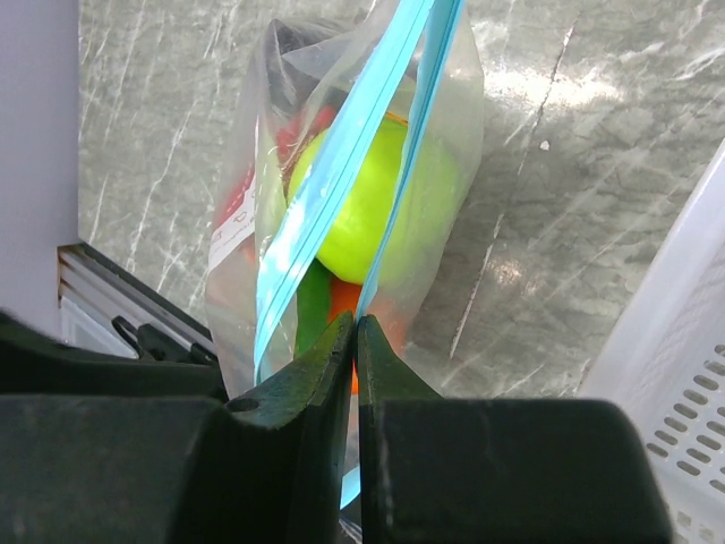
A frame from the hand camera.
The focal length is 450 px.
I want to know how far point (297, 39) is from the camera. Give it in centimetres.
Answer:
Approximately 31.4 cm.
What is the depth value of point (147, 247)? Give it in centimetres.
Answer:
Maybe 48.5 cm.
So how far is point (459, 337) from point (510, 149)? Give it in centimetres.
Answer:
About 12.6 cm.
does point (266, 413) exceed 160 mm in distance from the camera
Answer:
No
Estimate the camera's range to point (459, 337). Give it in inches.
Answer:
I'd estimate 11.9 in.
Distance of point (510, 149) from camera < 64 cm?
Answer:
Yes
